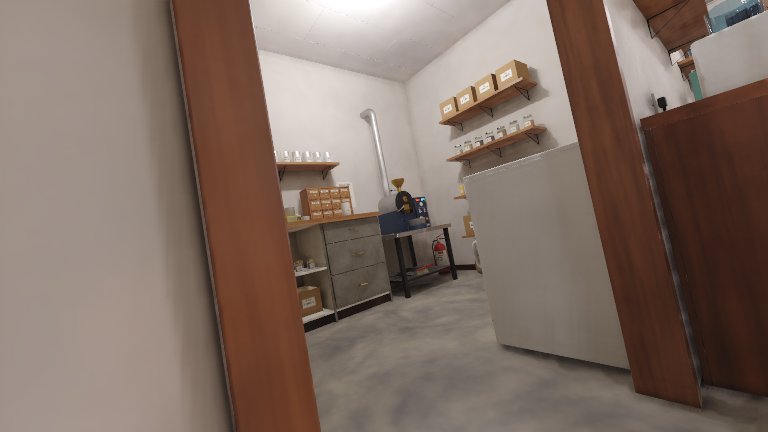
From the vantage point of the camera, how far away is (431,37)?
3.270 meters

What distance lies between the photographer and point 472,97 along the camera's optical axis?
10.034ft

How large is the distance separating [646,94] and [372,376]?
1664 millimetres

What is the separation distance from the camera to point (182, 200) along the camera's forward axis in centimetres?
16.6

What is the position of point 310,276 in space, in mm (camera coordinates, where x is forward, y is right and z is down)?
(2684, -676, 556)

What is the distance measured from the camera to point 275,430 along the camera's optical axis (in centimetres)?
16.5

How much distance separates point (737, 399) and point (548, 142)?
2.383 m

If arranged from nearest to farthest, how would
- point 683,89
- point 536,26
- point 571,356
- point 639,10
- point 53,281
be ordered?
point 53,281, point 571,356, point 639,10, point 683,89, point 536,26

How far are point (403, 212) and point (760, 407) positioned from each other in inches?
100.77

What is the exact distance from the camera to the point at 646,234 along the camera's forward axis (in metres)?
0.867

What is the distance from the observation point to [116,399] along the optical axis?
138 mm

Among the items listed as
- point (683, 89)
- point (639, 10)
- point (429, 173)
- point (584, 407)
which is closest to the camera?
point (584, 407)

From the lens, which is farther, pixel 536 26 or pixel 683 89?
pixel 536 26

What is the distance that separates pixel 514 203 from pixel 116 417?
4.446 feet

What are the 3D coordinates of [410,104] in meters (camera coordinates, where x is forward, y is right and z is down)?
(4.129, 0.375, -1.577)

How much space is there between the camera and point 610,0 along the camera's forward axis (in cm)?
102.2

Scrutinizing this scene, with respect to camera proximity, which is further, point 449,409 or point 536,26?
point 536,26

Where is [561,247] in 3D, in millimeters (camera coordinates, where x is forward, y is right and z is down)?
(1158, 704, 125)

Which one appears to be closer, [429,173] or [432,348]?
[432,348]

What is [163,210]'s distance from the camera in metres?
0.160

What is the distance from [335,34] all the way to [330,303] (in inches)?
102.67

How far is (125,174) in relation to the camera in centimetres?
15.3

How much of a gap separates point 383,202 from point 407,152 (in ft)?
3.495
